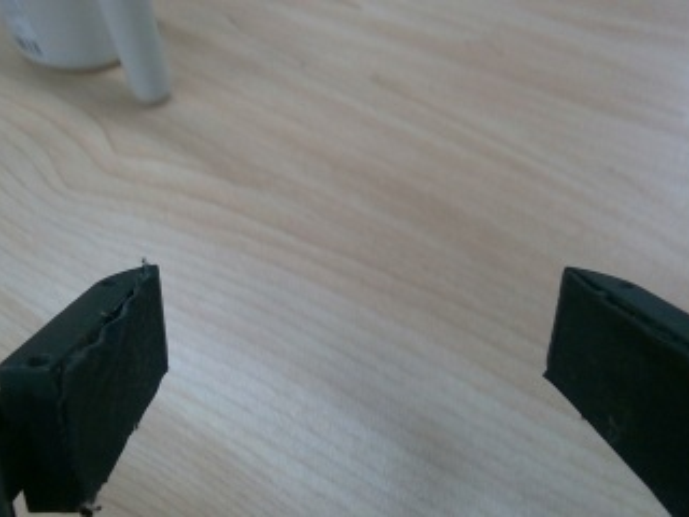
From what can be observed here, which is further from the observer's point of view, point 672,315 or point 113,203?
point 113,203

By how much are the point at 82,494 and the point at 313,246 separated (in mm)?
126

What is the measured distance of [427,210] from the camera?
195 mm

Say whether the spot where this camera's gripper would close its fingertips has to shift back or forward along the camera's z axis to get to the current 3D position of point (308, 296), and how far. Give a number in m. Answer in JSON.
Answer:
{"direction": "forward", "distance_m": 0.057}

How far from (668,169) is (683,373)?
189 mm

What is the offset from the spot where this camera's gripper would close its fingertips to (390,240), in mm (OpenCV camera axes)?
(16, -14, 72)

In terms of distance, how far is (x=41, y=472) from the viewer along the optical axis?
6.1 centimetres

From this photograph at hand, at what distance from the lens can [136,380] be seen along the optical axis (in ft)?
0.262

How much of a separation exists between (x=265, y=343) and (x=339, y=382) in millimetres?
28

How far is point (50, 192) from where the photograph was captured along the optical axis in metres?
0.184

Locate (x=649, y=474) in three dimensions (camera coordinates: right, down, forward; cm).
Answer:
(4.7, 3.3, 7.5)

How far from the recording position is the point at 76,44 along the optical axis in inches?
8.16

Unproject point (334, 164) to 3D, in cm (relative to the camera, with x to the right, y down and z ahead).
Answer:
(-0.4, -4.1, 20.4)

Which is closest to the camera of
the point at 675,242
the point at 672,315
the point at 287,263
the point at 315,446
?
the point at 672,315

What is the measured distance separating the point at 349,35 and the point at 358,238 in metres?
0.134

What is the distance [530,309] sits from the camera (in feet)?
0.572

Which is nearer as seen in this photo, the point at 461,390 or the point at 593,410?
the point at 593,410

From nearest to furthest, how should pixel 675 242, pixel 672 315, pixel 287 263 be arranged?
1. pixel 672 315
2. pixel 287 263
3. pixel 675 242

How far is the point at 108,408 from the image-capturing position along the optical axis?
70mm

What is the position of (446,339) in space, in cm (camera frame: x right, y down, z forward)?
(3.5, 2.8, 16.5)

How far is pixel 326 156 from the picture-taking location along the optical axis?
0.677 feet

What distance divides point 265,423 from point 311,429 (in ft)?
0.047

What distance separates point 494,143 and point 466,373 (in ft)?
0.370

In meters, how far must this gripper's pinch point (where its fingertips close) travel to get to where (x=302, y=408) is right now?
0.057

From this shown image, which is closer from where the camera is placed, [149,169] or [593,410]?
[593,410]

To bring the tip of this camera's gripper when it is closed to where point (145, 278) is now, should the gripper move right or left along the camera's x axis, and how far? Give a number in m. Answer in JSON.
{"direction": "left", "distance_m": 0.039}

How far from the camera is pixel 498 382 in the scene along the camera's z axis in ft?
0.521
